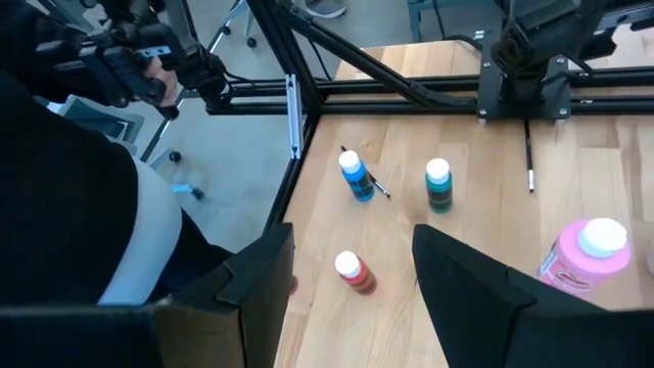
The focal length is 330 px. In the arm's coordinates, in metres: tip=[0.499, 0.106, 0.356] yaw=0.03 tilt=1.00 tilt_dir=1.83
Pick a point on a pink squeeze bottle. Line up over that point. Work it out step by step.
Pink squeeze bottle: pixel (588, 255)
Going straight down, the gripper lands at: (435, 360)
Offset right in the image ≈ 0.146 m
Offset up in the image ≈ 0.060 m
Image right, in the arm's axes = (cos(yaw), sin(yaw)) = (cos(0.03), sin(0.03)) = (1.000, 0.030)
Image up, in the arm's axes = (-sin(yaw), cos(yaw)) = (-0.030, 1.000)
Move = offset right × image right + offset up × image up = 0.146 × (1.000, 0.030) + 0.060 × (-0.030, 1.000) = (0.144, 0.064) m
Goal = tip + move = (0.499, 0.106) + (0.144, 0.064) = (0.643, 0.170) m
Distance to move = √(0.144² + 0.064²) = 0.158 m
Lined up to begin with (within 0.02 m)? 0.158 ≥ 0.02, so no
